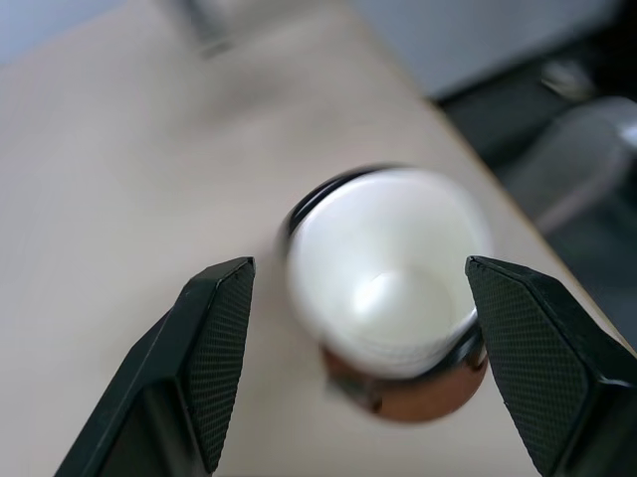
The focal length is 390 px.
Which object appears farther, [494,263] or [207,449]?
[494,263]

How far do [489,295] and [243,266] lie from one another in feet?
0.191

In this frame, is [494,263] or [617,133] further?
[617,133]

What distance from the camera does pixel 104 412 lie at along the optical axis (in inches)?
2.23

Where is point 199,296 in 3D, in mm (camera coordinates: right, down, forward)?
(-22, 11, 74)

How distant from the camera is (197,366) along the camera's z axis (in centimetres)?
6.4

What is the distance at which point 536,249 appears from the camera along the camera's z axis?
247 millimetres

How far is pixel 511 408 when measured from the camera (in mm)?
83

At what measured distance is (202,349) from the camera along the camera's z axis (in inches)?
2.60

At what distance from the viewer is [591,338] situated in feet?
0.206

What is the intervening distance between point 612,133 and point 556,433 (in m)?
0.415

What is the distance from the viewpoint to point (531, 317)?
0.073 metres

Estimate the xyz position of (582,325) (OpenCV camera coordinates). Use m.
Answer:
(0.044, 0.014, 0.065)

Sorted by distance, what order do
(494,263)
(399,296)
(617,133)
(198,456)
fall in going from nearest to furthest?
1. (198,456)
2. (494,263)
3. (399,296)
4. (617,133)

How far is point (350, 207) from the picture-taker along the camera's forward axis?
178mm

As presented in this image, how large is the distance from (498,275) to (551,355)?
2.3 cm

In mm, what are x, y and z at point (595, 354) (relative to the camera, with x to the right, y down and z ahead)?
(43, 18, 60)

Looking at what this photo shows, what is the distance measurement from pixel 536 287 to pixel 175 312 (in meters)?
0.068

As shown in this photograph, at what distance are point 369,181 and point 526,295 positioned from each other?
104 mm

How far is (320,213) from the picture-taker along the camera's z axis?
6.80 inches

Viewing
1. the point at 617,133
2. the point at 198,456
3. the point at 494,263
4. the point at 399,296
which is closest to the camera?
the point at 198,456
